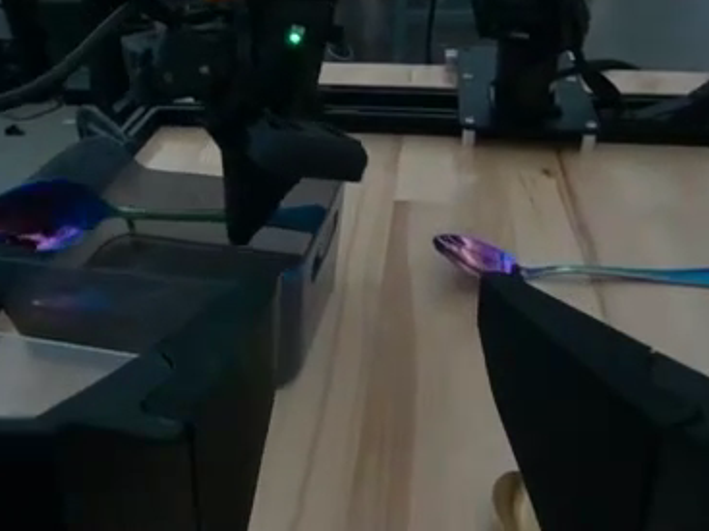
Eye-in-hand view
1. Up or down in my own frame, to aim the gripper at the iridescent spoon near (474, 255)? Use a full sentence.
To aim directly at the iridescent spoon near (474, 255), the end effector must shift, in its own frame, down.
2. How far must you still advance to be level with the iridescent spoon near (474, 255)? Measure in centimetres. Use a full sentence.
The iridescent spoon near (474, 255) lies ahead of the gripper tips, along the gripper axis, by 28.5 cm.
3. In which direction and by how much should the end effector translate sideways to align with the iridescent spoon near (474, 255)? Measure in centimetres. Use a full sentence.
Relative to the jaws, the side-to-side position of the iridescent spoon near (474, 255) is 8.2 cm right.
